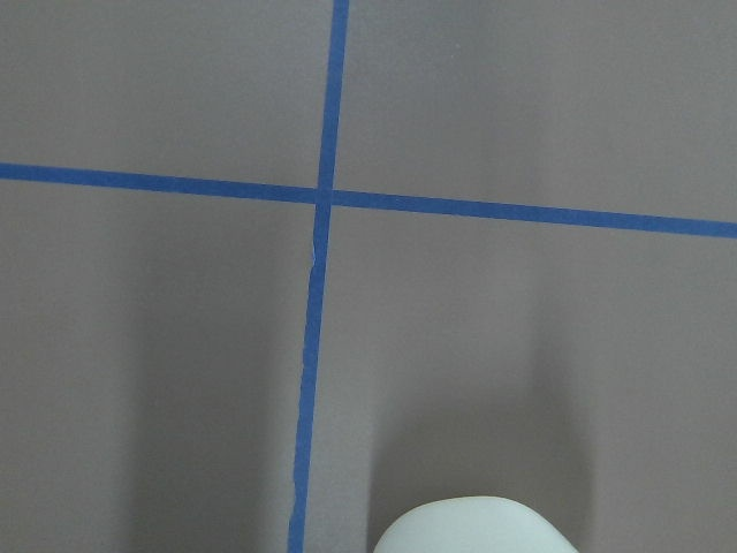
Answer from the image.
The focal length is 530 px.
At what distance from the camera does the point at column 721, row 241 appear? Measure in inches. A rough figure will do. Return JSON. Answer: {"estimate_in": 14}
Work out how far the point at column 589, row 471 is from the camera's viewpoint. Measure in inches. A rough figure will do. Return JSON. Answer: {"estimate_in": 14}
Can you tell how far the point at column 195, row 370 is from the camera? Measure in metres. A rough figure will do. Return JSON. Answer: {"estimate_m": 0.34}
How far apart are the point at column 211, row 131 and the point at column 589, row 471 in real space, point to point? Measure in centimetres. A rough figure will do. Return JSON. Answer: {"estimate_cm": 33}
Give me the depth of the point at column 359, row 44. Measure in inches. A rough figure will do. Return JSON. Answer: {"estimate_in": 14}
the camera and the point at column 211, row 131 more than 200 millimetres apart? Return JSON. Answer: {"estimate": true}
